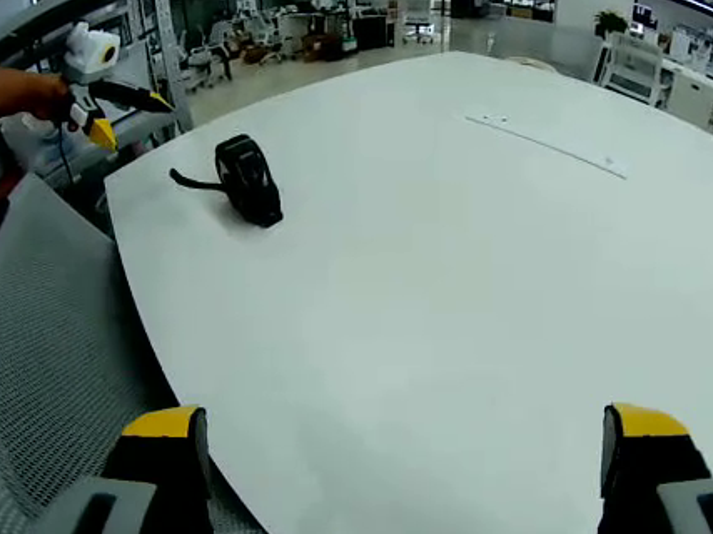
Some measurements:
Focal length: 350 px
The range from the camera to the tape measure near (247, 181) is 35.6 cm.
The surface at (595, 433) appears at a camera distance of 18.2 cm.
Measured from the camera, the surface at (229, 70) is 394.8 cm away.
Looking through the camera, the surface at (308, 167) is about 47.1 cm away.
